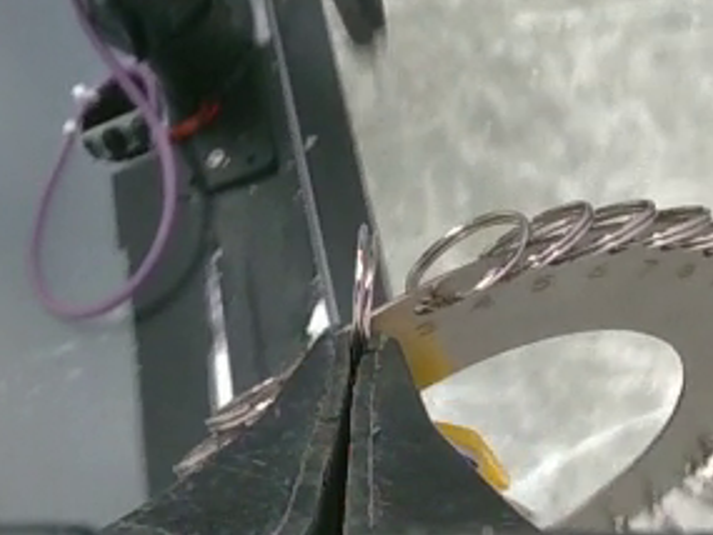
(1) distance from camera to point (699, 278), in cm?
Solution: 17.0 cm.
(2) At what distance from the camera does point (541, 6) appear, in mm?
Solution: I'd estimate 617 mm.
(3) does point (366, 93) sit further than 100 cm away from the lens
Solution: nope
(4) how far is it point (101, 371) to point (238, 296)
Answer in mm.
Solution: Somewhere around 93 mm.
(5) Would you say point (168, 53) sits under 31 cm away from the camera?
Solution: nope
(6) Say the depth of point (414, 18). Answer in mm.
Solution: 651 mm.
